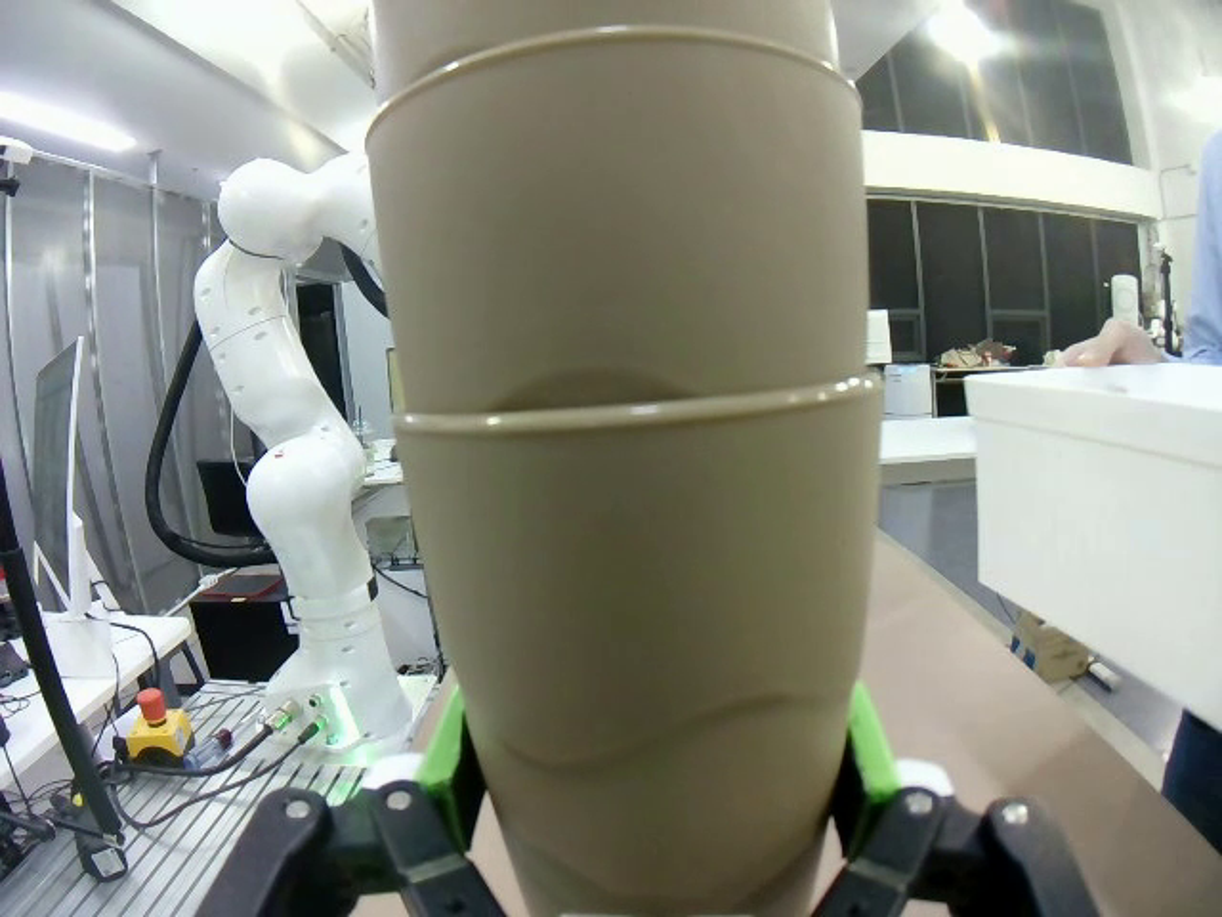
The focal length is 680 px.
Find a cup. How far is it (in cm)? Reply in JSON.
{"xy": [652, 568], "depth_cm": 8.5}
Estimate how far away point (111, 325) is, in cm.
300.4
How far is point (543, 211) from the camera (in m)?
0.074
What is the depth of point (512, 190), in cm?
7.4
